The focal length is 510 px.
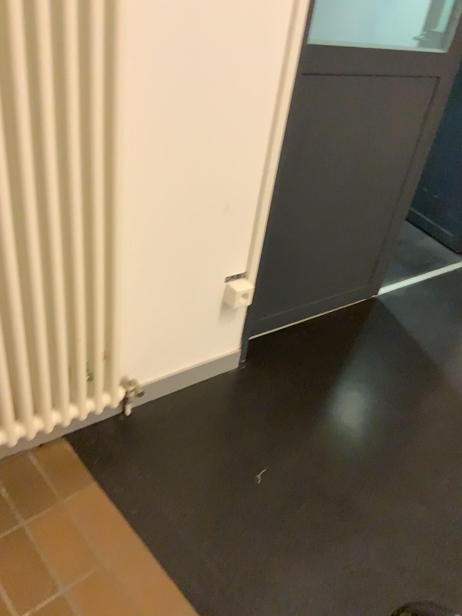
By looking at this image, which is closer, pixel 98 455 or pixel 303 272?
pixel 98 455

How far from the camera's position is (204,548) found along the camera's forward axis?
4.17ft

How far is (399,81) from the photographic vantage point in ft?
5.71

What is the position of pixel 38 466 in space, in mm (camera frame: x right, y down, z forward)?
(-526, 436, 1397)

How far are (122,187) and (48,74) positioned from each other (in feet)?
1.02

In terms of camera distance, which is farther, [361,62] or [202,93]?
[361,62]

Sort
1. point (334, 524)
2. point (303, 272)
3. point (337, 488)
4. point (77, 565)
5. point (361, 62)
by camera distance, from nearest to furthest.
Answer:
point (77, 565), point (334, 524), point (337, 488), point (361, 62), point (303, 272)

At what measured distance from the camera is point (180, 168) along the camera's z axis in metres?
1.28

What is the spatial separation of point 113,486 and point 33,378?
38cm

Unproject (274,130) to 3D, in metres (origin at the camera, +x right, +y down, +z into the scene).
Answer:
(0.11, -0.47, 1.38)

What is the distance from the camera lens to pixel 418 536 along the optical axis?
138 centimetres

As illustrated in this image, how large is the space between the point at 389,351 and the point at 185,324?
93 centimetres

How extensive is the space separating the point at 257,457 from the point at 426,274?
159cm

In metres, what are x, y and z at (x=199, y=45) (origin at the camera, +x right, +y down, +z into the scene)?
(-0.07, -0.58, 1.14)

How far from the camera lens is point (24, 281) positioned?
1.11 meters

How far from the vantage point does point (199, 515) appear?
4.42ft

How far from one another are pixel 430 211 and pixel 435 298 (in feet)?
2.82

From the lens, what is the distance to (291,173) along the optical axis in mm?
1664

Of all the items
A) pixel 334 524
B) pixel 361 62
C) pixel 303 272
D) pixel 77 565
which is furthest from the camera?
pixel 303 272

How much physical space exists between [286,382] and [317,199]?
2.16ft

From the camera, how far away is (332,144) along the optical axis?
5.61 ft

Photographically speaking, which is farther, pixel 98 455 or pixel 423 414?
pixel 423 414

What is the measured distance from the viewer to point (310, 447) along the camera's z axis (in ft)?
5.22
